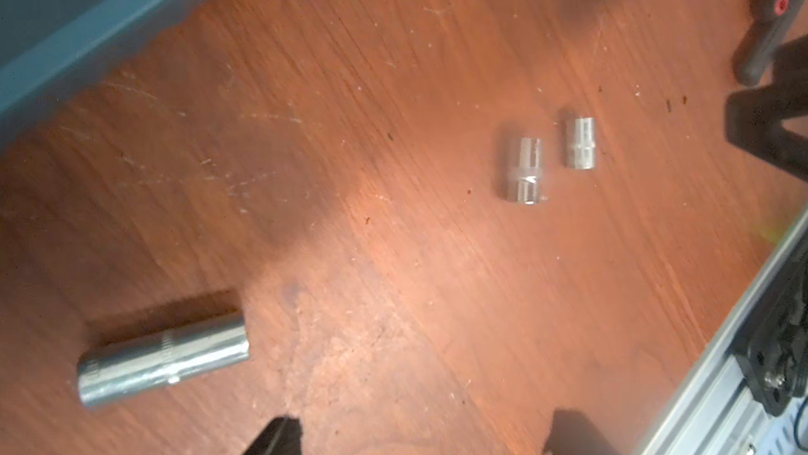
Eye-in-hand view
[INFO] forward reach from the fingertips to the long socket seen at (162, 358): 3.5 centimeters
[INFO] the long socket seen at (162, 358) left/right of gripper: Left
